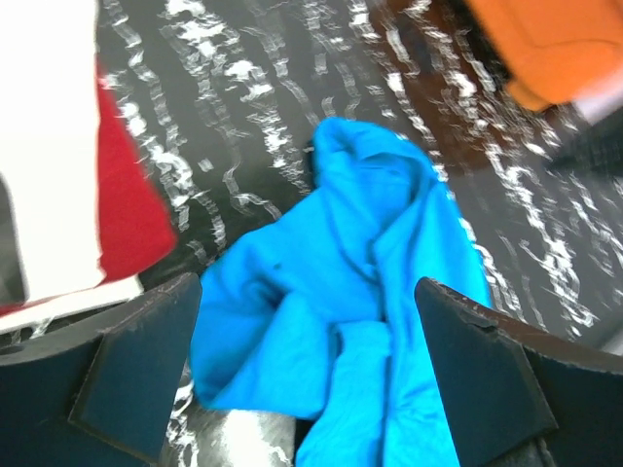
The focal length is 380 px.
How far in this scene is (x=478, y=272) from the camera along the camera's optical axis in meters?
0.344

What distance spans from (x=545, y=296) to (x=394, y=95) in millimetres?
295

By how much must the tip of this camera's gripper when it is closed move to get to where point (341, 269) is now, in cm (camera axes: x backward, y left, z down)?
(-17.8, -2.6, 0.8)

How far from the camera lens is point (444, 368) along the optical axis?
0.394 ft

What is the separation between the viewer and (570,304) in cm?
45.6

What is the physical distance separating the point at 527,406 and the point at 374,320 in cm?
23.3

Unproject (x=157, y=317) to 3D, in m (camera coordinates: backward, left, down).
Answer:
(-0.108, 0.045, 0.023)

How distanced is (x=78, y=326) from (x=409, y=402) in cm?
24.8

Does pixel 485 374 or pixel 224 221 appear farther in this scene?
pixel 224 221

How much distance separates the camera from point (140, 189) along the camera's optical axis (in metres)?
0.211

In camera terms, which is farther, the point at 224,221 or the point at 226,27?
the point at 226,27

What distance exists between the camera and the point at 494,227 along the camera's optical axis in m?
0.443

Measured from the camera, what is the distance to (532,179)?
0.508 meters

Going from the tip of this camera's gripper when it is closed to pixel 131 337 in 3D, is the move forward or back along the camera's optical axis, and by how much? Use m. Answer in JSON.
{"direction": "back", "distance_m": 0.055}

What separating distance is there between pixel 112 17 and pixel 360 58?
0.846ft

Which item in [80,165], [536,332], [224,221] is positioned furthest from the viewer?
[224,221]

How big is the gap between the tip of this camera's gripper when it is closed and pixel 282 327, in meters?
0.113

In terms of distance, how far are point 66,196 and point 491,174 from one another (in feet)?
1.489

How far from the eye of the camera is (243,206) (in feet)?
1.041

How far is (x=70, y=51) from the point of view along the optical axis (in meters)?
0.195

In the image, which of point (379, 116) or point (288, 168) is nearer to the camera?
point (288, 168)

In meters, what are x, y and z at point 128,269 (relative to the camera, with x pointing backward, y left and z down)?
(-0.203, 0.099, 0.017)

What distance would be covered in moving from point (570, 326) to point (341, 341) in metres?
0.334

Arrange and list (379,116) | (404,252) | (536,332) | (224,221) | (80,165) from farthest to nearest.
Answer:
1. (379,116)
2. (404,252)
3. (224,221)
4. (80,165)
5. (536,332)

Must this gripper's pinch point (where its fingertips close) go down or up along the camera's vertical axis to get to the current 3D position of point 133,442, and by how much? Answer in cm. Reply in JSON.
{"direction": "down", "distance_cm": 3.3}

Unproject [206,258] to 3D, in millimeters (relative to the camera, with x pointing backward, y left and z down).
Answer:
(-291, 81, 16)

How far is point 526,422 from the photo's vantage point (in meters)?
0.075
